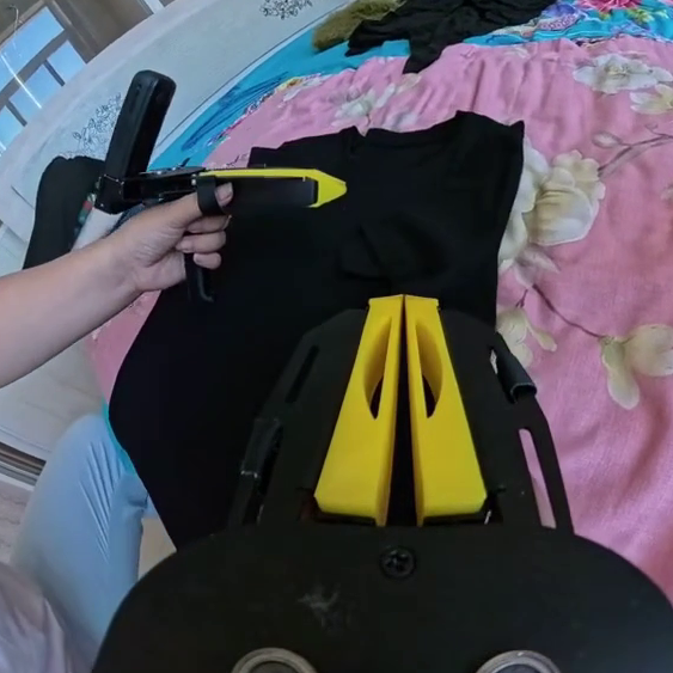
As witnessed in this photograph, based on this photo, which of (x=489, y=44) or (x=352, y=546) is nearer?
(x=352, y=546)

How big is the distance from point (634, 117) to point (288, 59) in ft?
4.00

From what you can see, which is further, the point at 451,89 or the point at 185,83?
the point at 185,83

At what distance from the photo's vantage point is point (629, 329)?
0.14 meters

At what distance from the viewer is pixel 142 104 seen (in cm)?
19.4

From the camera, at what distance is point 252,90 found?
3.074ft

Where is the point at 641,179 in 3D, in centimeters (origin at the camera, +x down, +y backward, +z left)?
(-11.6, -16.4, -22.9)

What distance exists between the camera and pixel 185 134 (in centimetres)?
100.0

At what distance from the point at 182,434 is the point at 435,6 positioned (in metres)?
0.98

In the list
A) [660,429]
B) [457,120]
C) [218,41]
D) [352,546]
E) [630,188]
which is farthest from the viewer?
[218,41]

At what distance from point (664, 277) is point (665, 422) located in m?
0.09

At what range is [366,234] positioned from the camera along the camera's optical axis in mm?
285

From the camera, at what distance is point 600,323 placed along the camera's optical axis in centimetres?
15.2

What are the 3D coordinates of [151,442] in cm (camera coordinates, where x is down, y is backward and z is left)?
(11.6, -33.3, 20.3)

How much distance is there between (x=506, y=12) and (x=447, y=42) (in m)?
0.18

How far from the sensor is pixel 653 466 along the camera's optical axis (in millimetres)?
106

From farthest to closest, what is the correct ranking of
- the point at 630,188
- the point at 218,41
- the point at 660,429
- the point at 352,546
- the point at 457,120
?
the point at 218,41 > the point at 457,120 > the point at 630,188 > the point at 660,429 > the point at 352,546

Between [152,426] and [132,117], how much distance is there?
0.29 metres

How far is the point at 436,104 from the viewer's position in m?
0.34

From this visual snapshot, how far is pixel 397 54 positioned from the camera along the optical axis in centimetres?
50.3

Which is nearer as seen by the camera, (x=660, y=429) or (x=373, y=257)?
(x=660, y=429)

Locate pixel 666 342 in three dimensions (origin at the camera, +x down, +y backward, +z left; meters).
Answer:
(0.009, -0.122, -0.175)

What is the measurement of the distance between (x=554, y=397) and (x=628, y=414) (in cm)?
4.2
